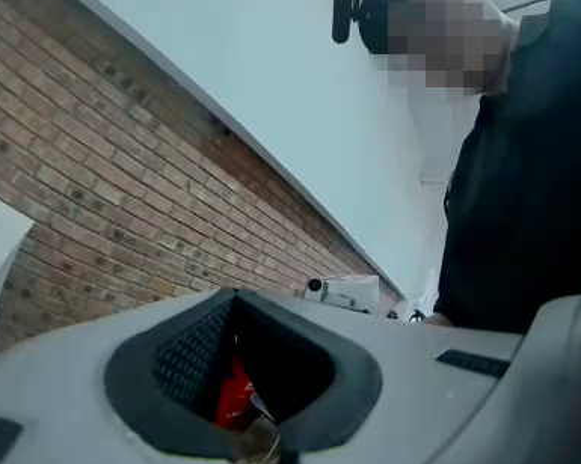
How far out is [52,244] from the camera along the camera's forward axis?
1.626ft

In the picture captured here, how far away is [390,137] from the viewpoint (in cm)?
194.2

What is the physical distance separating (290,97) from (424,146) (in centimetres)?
260.5

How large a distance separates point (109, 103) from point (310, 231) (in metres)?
1.281

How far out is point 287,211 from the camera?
1.286 meters

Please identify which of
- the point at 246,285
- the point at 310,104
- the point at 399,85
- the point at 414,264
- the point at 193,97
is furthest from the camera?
the point at 414,264

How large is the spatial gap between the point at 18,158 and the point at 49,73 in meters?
0.292

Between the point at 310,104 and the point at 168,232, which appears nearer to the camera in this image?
the point at 168,232

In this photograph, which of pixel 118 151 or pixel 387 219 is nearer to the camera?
pixel 118 151

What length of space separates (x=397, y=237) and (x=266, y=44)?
2469 mm

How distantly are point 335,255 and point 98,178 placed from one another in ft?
5.372

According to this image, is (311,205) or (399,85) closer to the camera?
(311,205)

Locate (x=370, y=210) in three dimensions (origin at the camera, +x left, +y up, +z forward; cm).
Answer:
(-64.5, 15.9, 186.7)

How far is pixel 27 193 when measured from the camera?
1.306 feet

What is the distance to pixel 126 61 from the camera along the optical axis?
19.12 inches

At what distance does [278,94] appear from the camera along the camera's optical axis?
0.861 meters

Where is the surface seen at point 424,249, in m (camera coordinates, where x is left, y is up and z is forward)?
(-2.444, -0.389, 4.166)

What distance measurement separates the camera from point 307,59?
0.944 metres

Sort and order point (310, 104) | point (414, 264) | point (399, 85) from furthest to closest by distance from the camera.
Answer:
point (414, 264), point (399, 85), point (310, 104)

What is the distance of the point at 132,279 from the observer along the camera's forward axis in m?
0.739

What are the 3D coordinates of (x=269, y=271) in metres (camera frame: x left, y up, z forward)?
(0.113, -0.225, 1.301)

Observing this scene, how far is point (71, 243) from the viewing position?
1.785 ft

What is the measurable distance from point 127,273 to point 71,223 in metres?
0.276
